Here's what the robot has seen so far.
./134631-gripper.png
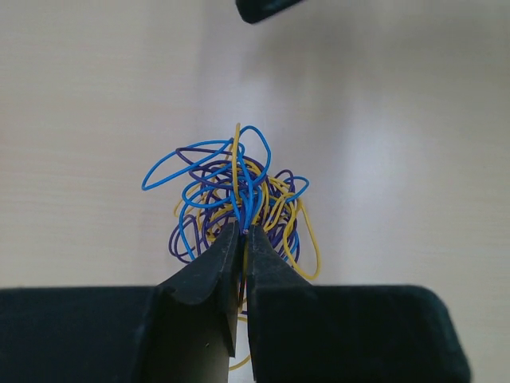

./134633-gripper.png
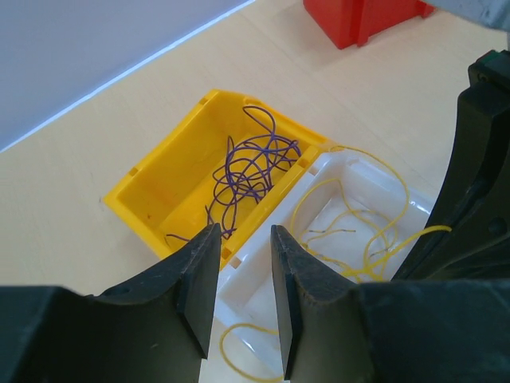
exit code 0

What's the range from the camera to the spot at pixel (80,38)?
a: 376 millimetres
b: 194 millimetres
a
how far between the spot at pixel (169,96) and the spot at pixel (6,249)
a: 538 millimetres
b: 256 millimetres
b
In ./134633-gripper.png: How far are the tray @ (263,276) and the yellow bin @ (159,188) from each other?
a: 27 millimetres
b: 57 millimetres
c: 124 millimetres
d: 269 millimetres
c
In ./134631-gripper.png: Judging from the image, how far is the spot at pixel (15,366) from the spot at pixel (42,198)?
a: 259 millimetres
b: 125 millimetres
a
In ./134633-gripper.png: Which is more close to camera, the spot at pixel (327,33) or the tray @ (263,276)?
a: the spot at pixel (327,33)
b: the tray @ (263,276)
b
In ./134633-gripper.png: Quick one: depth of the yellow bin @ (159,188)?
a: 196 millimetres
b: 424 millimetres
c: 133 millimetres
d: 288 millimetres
d
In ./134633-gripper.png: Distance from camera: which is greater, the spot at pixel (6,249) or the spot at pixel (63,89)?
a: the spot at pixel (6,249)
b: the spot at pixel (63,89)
b
